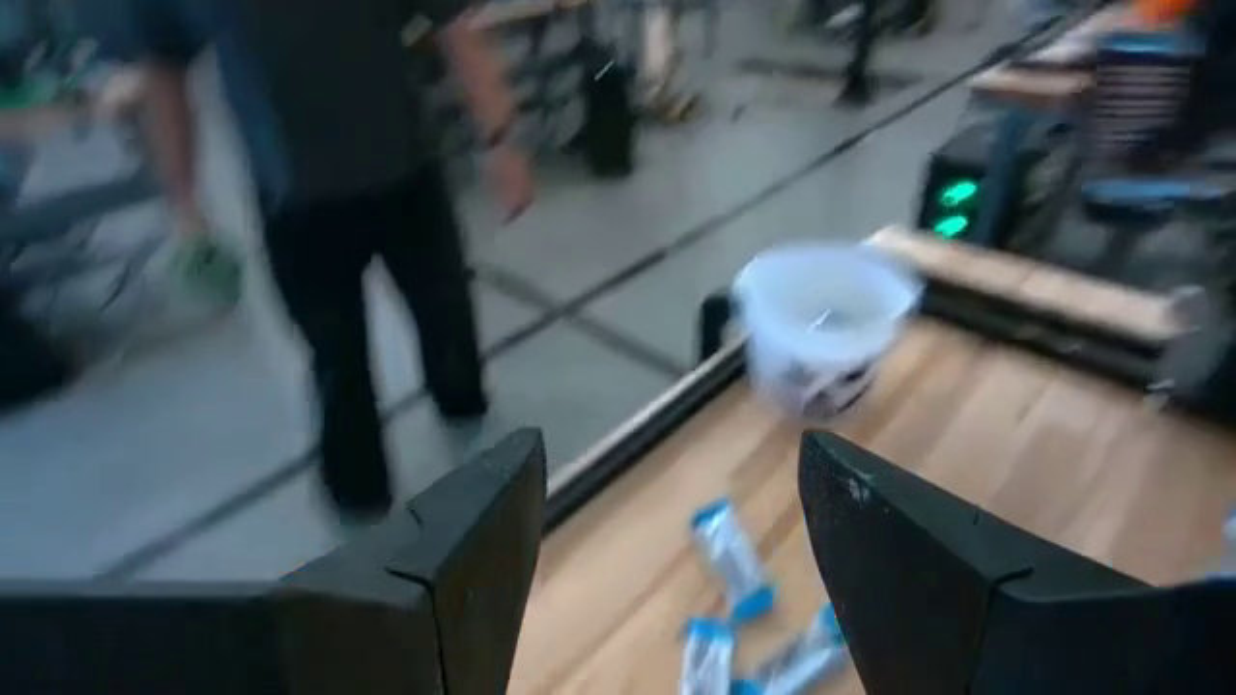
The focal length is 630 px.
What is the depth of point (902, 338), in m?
0.670
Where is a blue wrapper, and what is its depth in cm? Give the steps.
Position in the image: (723, 541)
Endpoints: (708, 507), (757, 616)
Size in the image = √((757 - 708)² + (616 - 507)²) = 120 px
Real size ≈ 8.7 cm
Distance from the camera = focal length × real size / size in the image = 630 × 8.7 / 120 = 45.7 cm
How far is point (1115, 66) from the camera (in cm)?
19.1
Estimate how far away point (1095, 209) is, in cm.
233.2
